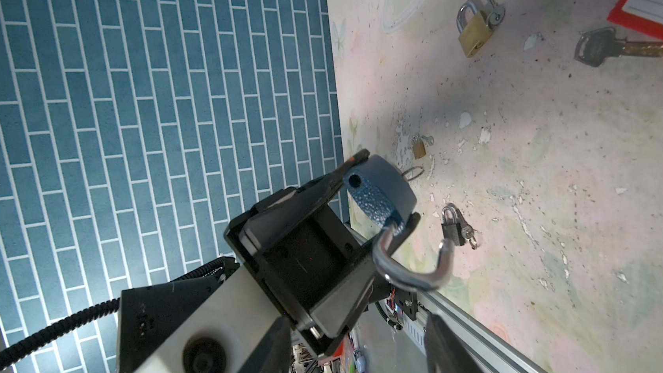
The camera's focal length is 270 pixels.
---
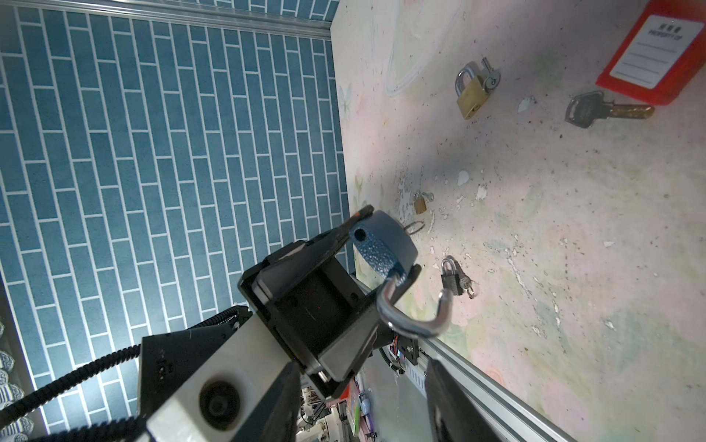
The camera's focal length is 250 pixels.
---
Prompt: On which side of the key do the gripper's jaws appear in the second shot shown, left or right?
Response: left

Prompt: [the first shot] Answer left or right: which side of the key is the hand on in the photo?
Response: left

